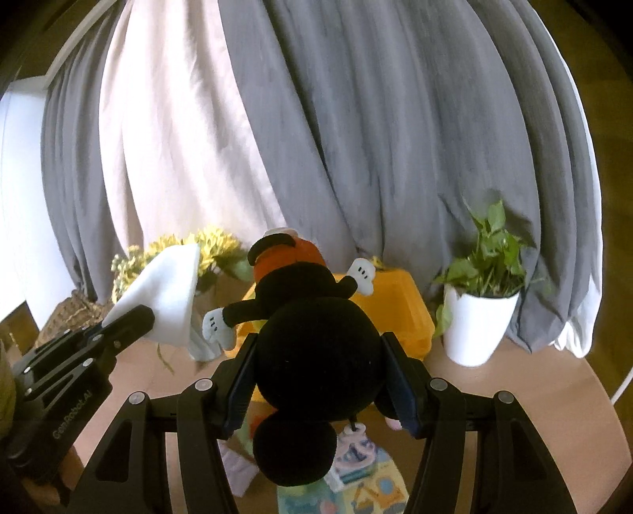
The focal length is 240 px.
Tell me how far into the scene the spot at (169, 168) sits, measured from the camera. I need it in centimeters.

43.4

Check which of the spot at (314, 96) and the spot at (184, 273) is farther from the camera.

spot at (314, 96)

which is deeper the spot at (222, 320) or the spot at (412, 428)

spot at (222, 320)

